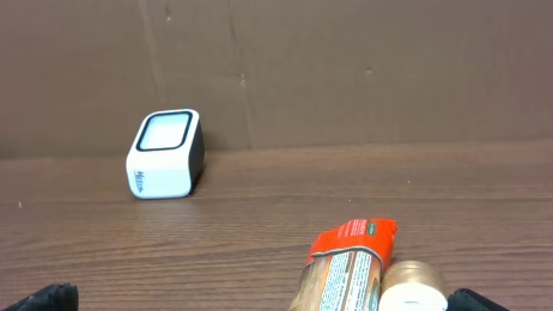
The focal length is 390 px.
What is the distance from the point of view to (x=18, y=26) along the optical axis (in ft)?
2.147

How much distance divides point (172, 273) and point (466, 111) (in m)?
0.471

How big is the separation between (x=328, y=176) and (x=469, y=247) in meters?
0.206

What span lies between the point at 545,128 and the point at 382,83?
242mm

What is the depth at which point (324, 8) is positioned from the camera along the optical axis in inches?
22.07

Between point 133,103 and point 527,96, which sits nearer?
point 527,96

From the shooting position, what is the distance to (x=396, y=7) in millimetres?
545

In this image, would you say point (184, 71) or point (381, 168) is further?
point (184, 71)

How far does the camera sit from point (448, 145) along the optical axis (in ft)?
1.935

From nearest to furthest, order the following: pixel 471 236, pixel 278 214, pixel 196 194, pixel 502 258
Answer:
pixel 502 258 → pixel 471 236 → pixel 278 214 → pixel 196 194

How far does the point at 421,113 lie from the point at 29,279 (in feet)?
1.835

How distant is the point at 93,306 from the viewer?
0.355 metres

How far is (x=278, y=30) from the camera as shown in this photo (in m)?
0.584

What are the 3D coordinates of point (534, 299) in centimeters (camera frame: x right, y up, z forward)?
(20.6, -11.6, 31.3)

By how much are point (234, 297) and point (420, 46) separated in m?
0.429

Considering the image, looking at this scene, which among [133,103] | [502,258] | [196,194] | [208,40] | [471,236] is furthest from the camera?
[133,103]

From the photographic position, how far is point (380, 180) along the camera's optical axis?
517 mm

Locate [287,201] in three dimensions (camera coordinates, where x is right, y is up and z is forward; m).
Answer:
(0.014, -0.058, 0.490)

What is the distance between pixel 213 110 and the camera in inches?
25.90

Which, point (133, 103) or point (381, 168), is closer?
point (381, 168)

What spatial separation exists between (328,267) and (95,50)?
558mm

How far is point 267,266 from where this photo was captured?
0.384m

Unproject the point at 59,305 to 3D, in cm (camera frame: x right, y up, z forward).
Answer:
(-5.0, -3.4, 8.5)
